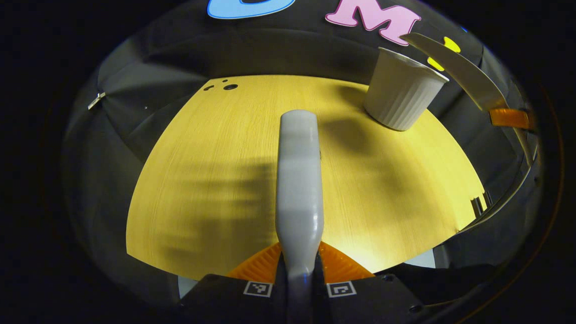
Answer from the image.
Query: camera distance: the point at column 202, row 202 less than the point at column 389, row 111?
Result: Yes.
Query: Estimate depth: the point at column 258, row 203.
Result: The depth of the point at column 258, row 203 is 0.234 m.
Query: Judging by depth only, is the point at column 381, row 99 nearer to the viewer than the point at column 254, row 185?
Result: No.
